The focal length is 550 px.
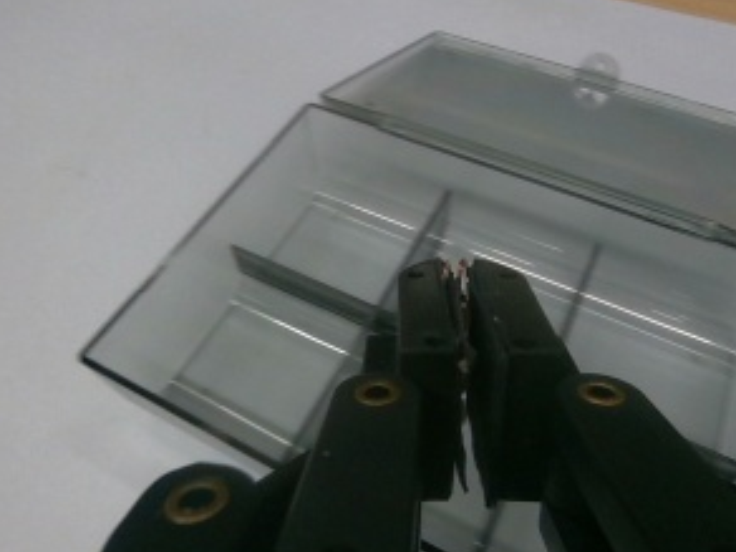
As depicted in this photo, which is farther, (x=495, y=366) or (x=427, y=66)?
(x=427, y=66)

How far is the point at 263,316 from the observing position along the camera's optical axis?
0.213 metres

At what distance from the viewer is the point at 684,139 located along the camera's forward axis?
0.841 feet

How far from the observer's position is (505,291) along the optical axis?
0.087 m

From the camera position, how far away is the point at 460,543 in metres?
0.168

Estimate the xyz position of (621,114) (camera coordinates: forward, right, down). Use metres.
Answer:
(0.267, 0.127, -0.081)

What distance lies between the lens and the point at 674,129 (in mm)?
260

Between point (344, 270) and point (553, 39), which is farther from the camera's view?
point (553, 39)

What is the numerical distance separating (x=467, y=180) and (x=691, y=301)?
97 mm

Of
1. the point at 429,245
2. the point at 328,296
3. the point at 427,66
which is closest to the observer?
the point at 328,296

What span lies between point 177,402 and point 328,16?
0.242 meters

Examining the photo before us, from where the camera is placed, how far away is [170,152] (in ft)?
0.886

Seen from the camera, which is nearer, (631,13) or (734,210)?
(734,210)

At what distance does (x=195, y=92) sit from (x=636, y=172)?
0.742 ft

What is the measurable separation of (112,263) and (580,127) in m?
0.224

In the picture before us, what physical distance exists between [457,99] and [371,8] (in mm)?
97

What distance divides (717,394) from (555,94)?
6.56 inches

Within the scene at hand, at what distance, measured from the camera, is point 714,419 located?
18.1 centimetres

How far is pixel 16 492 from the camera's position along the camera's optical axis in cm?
18.4

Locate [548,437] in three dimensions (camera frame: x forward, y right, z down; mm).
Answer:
(71, 24, 21)

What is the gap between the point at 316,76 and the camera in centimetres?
29.7

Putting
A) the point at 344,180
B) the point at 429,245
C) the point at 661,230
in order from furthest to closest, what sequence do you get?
the point at 344,180 > the point at 429,245 > the point at 661,230

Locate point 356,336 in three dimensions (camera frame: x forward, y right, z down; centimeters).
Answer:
(20.6, -0.4, 2.3)
